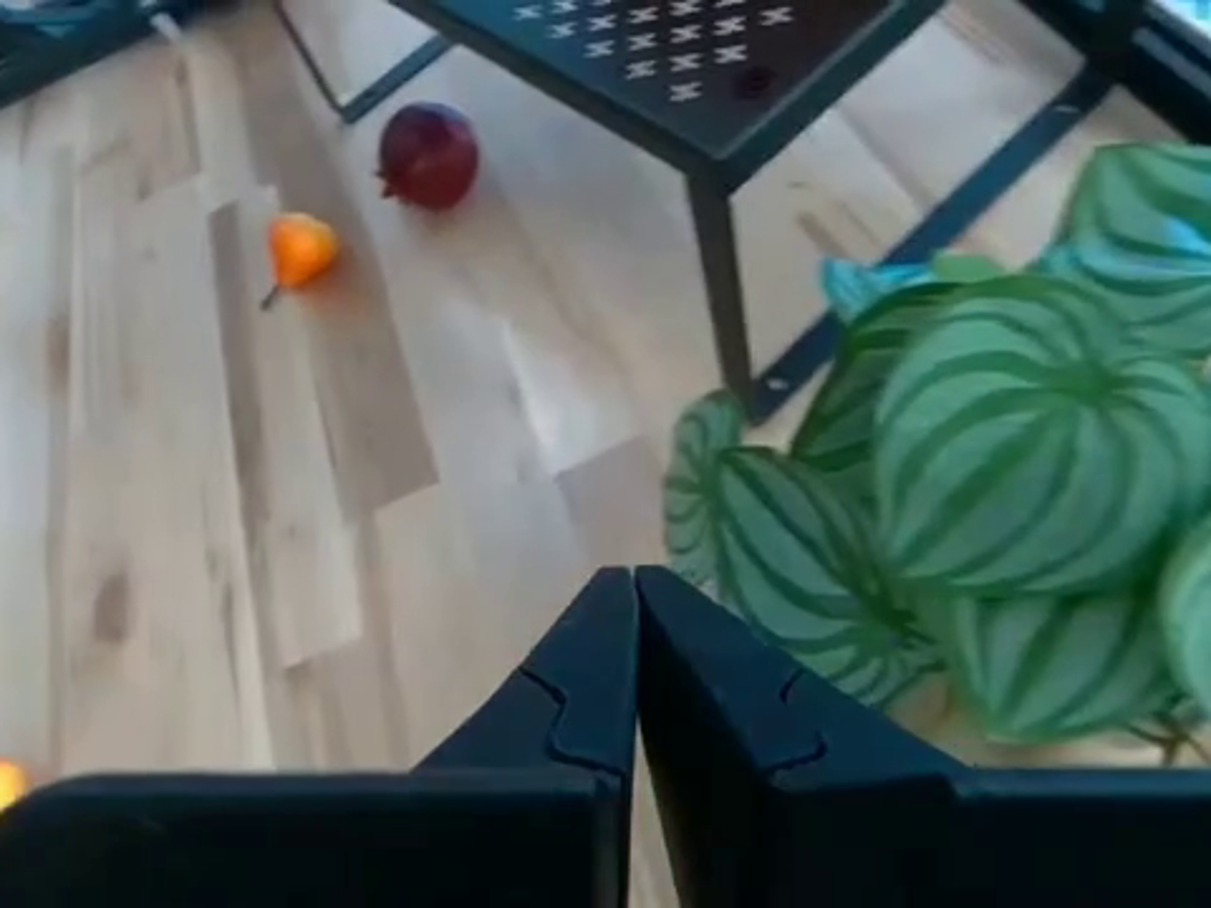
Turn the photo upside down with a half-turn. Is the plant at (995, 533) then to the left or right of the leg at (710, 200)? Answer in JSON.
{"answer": "left"}
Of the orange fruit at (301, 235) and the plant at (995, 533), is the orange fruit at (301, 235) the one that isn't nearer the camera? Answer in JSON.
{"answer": "yes"}
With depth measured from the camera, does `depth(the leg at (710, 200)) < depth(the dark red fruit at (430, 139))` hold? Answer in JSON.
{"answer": "yes"}
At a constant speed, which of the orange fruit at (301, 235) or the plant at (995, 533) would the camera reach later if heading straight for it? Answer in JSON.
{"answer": "the orange fruit"}
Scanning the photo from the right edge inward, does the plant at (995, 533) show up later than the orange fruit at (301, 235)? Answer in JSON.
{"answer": "no"}
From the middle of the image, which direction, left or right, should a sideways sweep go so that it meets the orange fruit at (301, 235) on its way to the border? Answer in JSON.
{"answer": "left"}
